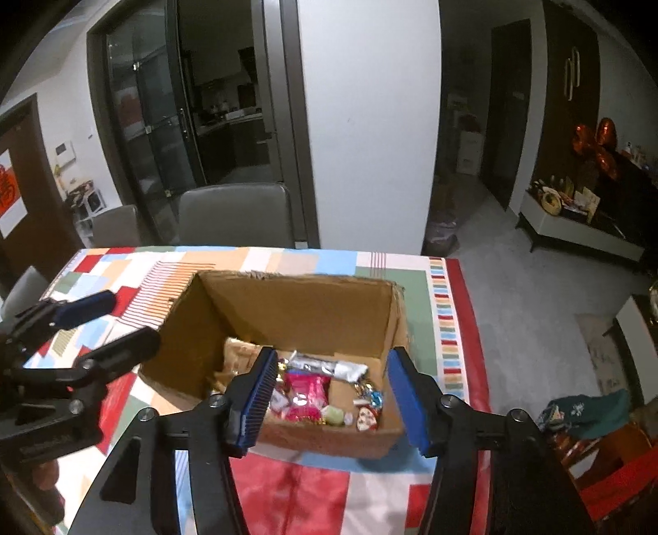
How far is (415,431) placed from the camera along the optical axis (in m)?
0.08

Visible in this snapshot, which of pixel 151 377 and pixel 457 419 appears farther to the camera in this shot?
pixel 151 377

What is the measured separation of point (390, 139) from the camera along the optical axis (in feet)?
3.23

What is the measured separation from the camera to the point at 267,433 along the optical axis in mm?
183

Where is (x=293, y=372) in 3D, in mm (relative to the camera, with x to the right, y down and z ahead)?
(-51, 115, 313)

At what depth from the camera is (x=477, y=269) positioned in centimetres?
149.0

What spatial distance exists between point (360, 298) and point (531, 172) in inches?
89.68

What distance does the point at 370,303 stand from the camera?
10.28 inches

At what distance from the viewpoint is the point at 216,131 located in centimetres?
254.2

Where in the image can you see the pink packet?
[306, 393]

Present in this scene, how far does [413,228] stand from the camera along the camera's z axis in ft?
4.28

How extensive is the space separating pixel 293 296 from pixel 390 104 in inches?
40.26

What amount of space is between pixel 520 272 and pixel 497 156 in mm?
1587

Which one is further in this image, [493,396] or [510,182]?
[510,182]

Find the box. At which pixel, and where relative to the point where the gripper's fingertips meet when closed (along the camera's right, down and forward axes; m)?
[296,301], offset (-0.040, -0.018, 0.144)

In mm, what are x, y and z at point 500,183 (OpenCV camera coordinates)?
(1819, -1079, 2149)

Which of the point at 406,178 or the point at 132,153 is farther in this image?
the point at 132,153

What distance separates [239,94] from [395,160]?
3.08m

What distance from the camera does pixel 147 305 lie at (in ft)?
1.44
